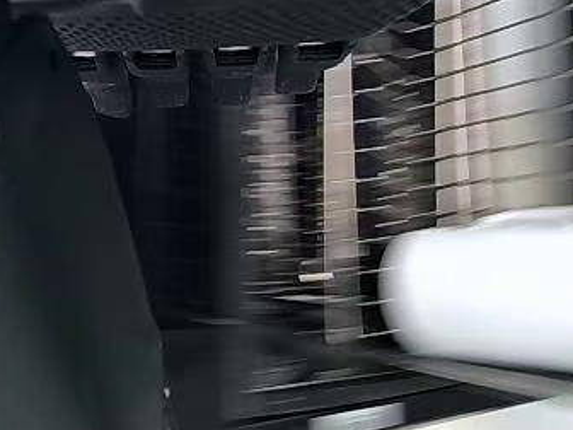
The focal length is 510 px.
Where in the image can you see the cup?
(534, 290)

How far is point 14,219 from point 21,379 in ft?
0.061

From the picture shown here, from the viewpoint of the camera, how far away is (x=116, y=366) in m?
0.066

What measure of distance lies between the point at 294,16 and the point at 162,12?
0.063ft

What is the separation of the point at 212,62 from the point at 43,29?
5.2 cm

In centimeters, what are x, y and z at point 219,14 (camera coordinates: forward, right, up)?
(7.1, -0.9, 2.8)

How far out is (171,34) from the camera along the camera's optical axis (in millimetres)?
77

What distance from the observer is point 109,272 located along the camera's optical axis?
6.6cm

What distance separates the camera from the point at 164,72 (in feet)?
0.359

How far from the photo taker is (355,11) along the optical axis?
7.1cm

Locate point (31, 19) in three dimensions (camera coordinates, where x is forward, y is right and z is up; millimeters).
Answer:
(55, -29, 23)

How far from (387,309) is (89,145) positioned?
33.8 centimetres

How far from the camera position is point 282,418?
1.065ft

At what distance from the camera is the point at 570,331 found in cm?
31.3

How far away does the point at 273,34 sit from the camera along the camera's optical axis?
0.082m
